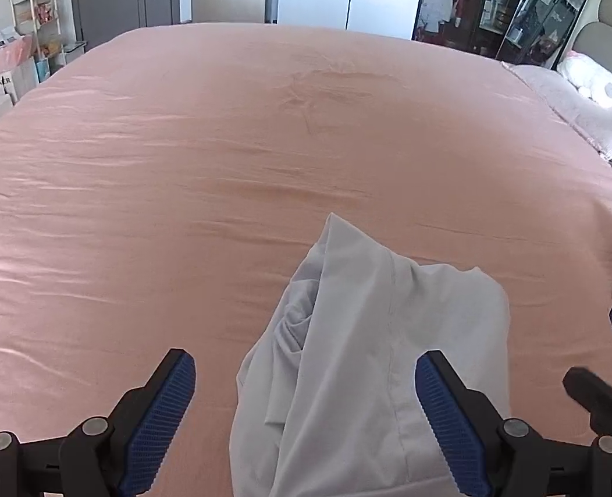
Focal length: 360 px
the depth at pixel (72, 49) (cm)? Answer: The camera is 182.2 cm from pixel (72, 49).
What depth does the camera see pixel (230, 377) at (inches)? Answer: The camera is 9.9 in from pixel (230, 377).
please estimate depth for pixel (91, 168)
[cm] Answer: It's roughly 42.3 cm from the lens.
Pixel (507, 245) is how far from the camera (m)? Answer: The camera is 0.389 m from pixel (507, 245).
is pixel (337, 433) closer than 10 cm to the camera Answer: No.
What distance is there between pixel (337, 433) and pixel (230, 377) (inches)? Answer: Around 4.2 in, point to point.
